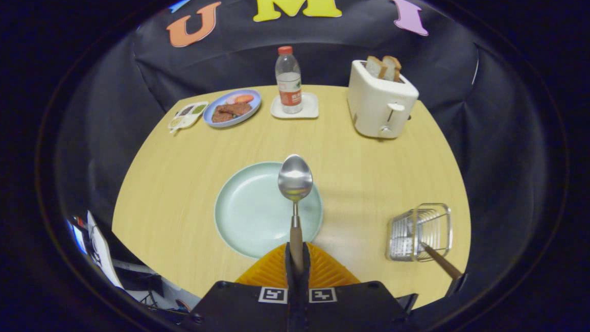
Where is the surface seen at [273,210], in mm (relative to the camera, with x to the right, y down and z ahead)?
(-40, 94, 295)

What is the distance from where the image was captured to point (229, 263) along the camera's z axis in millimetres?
237

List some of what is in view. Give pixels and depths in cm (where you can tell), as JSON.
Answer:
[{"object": "fork", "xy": [442, 261]}, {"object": "plate", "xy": [254, 210], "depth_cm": 29.6}, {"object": "holder", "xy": [421, 232]}, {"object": "spoon", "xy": [296, 182]}]

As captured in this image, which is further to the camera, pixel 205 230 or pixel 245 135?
pixel 245 135

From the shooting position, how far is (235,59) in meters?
0.540

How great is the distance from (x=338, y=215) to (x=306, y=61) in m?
0.662

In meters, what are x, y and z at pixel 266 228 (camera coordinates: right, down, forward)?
(-0.053, 0.128, 0.275)

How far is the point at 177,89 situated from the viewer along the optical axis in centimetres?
63.4

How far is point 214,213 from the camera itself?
0.892 ft

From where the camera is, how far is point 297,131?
42.2cm

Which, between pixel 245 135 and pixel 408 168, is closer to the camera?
pixel 408 168

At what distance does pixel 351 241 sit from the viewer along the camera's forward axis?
0.819 ft

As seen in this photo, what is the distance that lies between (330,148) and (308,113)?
0.512 ft

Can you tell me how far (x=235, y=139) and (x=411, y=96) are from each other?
450 millimetres

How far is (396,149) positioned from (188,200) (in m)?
0.533

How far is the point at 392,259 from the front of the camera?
0.192m

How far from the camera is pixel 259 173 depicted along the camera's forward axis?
33.6 centimetres

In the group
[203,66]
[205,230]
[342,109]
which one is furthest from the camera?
[203,66]
